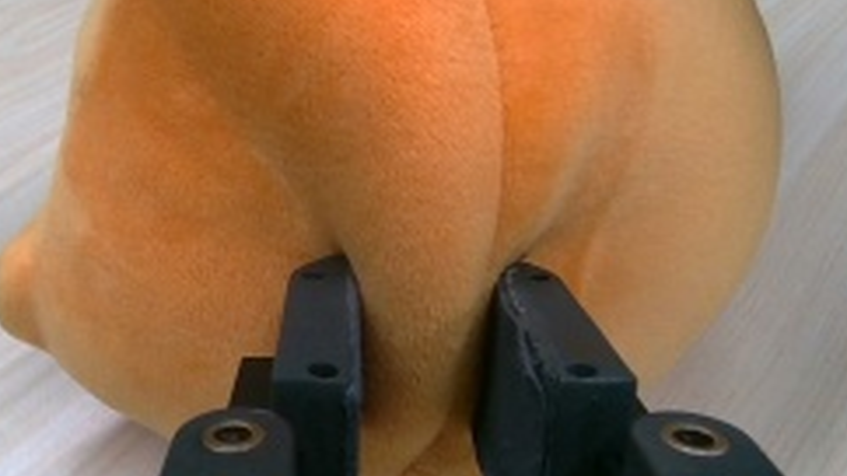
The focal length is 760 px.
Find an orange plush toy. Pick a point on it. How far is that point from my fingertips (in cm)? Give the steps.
Where the fingertips would meet: at (418, 334), depth ≈ 11.4 cm
Orange plush toy: at (428, 75), depth ≈ 8.3 cm
Ahead = object depth - fingertip depth = 8.3 - 11.4 = -3.1 cm
Right of the fingertips ≈ -0.1 cm
Down from the fingertips ≈ -3.0 cm
Distance = sqrt(ahead^2 + right^2 + down^2) = sqrt((-3.1)^2 + (-0.1)^2 + (-3.0)^2) = 4.3 cm
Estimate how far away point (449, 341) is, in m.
0.10
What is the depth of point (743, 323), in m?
0.20
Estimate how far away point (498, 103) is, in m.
0.09
